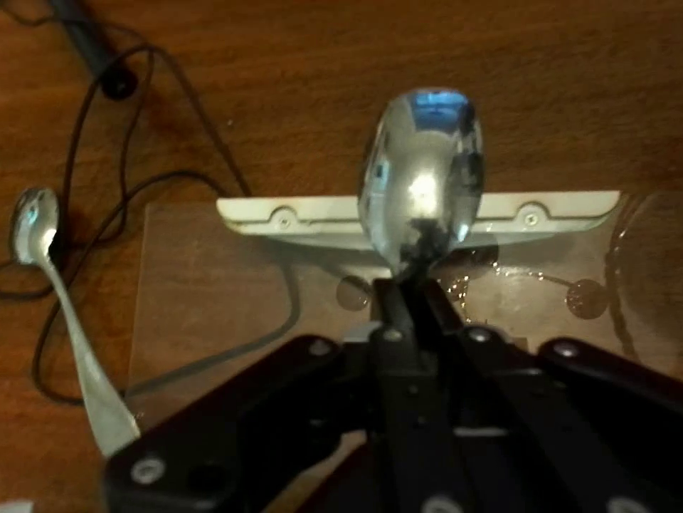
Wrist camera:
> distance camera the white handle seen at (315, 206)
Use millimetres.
About 265 mm from the camera.
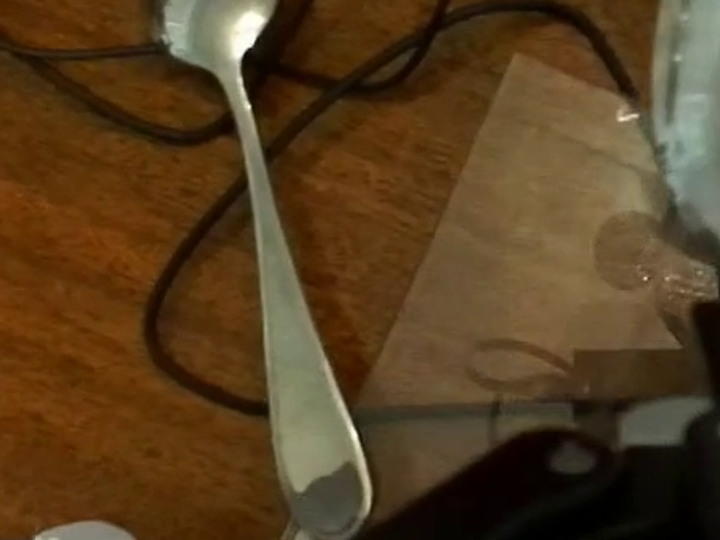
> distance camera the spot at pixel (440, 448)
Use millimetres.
About 330 mm from the camera.
